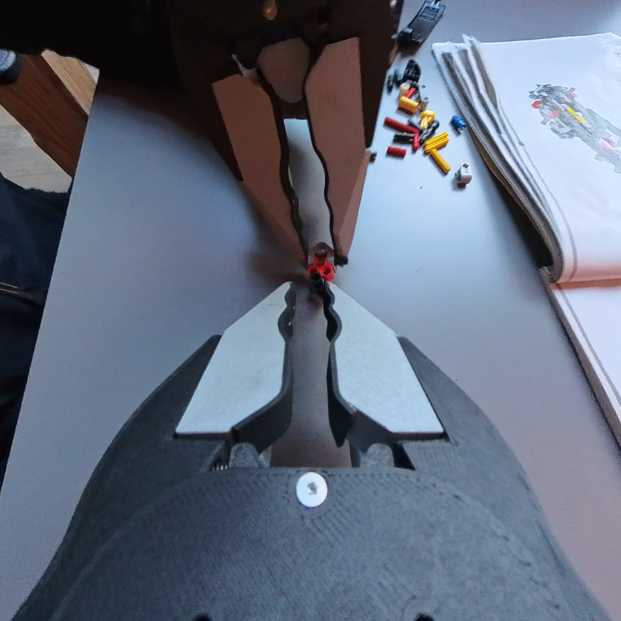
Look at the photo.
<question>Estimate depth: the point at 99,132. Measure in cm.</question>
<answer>22.0 cm</answer>
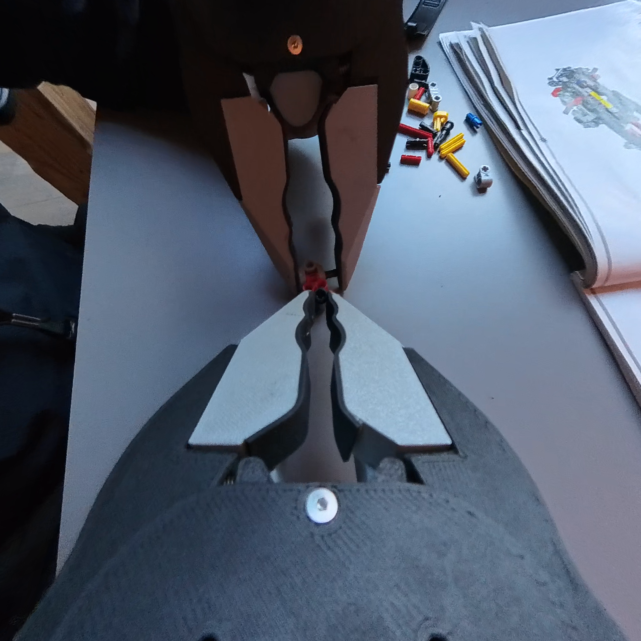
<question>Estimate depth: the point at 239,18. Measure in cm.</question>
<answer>10.1 cm</answer>
